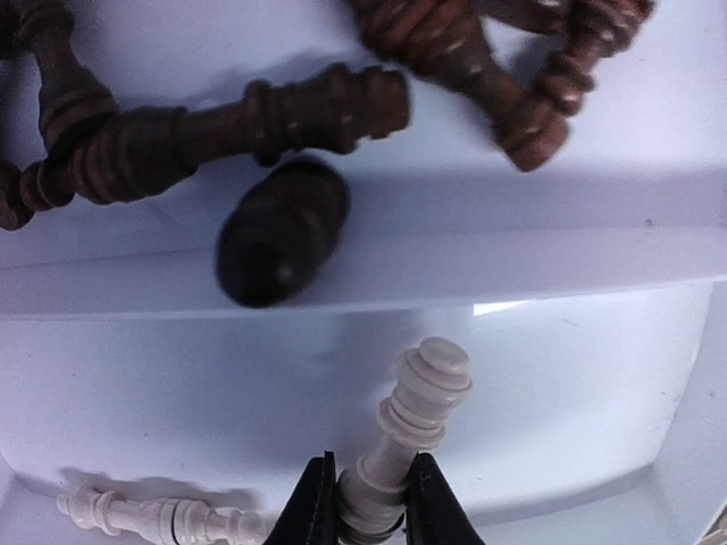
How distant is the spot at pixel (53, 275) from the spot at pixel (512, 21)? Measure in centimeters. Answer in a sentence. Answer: The straight-line distance between the spot at pixel (512, 21) and the spot at pixel (53, 275) is 11.5 cm.
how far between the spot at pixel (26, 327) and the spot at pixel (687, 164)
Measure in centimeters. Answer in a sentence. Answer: The spot at pixel (687, 164) lies at a distance from the spot at pixel (26, 327) of about 18.3 cm.
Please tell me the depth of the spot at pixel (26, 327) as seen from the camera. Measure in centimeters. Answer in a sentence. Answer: From the lens, the spot at pixel (26, 327) is about 8.7 cm away.
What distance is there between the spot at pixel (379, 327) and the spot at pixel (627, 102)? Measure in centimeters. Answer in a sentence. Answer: Between the spot at pixel (379, 327) and the spot at pixel (627, 102), the distance is 7.5 cm.
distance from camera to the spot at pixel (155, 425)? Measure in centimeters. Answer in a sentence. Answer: From the viewpoint of this photo, the spot at pixel (155, 425) is 9.7 cm away.
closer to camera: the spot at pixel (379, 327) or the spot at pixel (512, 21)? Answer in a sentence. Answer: From the camera's viewpoint, the closer of the spot at pixel (379, 327) and the spot at pixel (512, 21) is the spot at pixel (512, 21).
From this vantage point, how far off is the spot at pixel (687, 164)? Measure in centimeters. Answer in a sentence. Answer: The spot at pixel (687, 164) sits 7.4 cm from the camera.
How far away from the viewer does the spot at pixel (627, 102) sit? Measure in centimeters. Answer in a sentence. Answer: Judging by eye, the spot at pixel (627, 102) is 7.0 cm from the camera.
